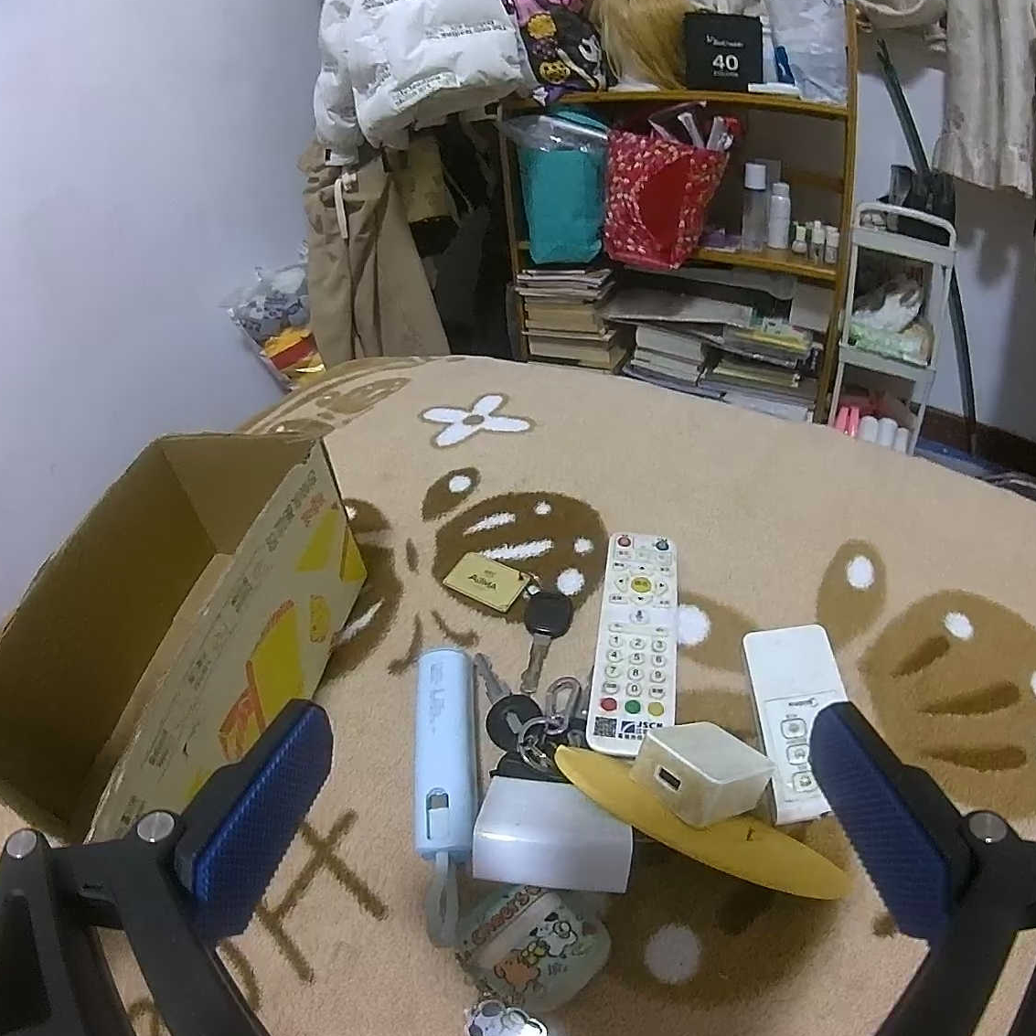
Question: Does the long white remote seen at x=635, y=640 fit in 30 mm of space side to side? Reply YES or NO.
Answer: NO

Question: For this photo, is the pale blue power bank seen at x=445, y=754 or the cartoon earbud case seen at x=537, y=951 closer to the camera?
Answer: the cartoon earbud case

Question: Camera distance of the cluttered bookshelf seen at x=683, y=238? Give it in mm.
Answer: approximately 880 mm

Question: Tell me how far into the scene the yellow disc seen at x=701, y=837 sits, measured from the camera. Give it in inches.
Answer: approximately 7.7 in

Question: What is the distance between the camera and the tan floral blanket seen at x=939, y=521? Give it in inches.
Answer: approximately 14.3 in

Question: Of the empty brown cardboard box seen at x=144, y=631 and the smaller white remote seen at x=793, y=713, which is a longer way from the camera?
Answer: the empty brown cardboard box

